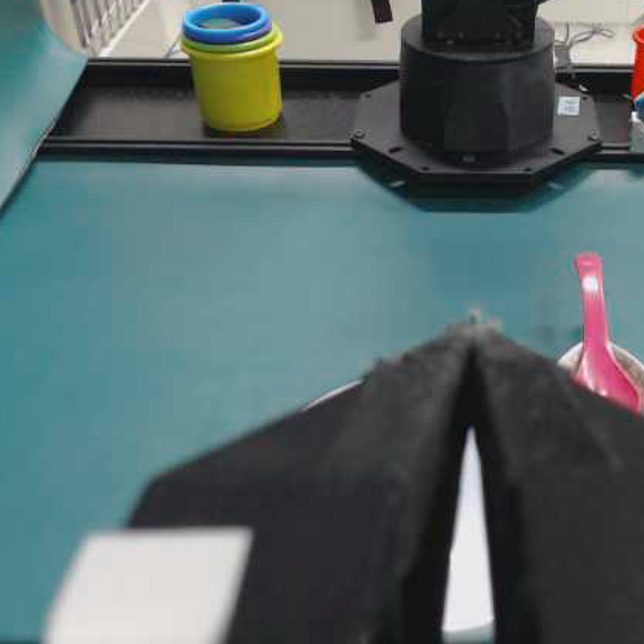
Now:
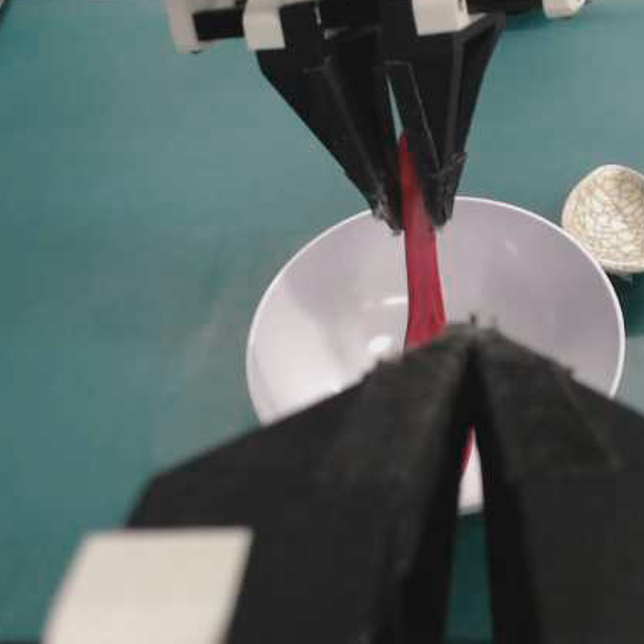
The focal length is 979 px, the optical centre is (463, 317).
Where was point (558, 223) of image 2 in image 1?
hidden
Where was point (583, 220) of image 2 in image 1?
hidden
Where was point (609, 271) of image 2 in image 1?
hidden
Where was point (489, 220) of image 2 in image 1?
hidden
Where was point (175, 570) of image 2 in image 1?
on the gripper
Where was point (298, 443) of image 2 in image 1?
on the gripper
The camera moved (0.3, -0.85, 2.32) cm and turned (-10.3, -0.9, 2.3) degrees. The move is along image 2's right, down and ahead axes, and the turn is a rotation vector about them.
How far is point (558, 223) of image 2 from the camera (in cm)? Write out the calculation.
Match in image 1: hidden, so can't triangulate
Depth by eye ≈ 53.9 cm
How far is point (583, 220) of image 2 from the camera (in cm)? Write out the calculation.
Match in image 1: hidden, so can't triangulate
Depth by eye ≈ 51.3 cm
